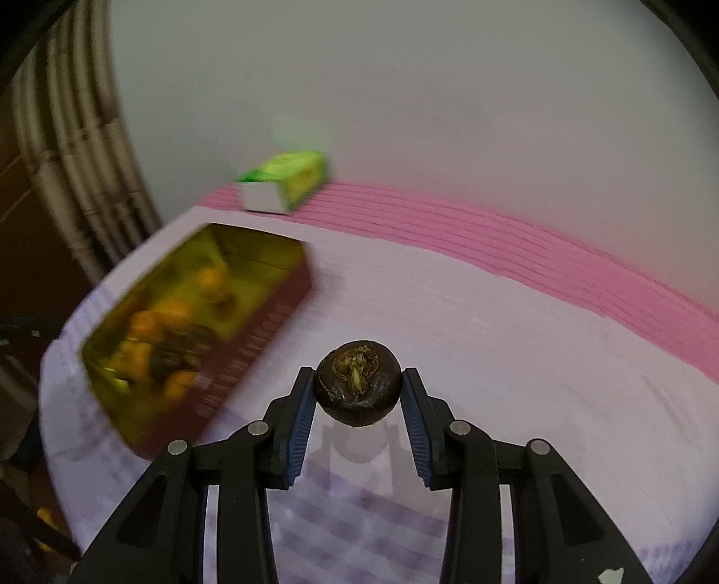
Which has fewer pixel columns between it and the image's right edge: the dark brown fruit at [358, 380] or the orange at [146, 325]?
the dark brown fruit
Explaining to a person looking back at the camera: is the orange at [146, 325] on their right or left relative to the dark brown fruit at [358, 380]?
right
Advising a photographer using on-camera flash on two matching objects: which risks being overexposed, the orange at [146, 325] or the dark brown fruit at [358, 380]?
the dark brown fruit
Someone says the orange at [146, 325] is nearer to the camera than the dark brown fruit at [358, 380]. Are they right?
no
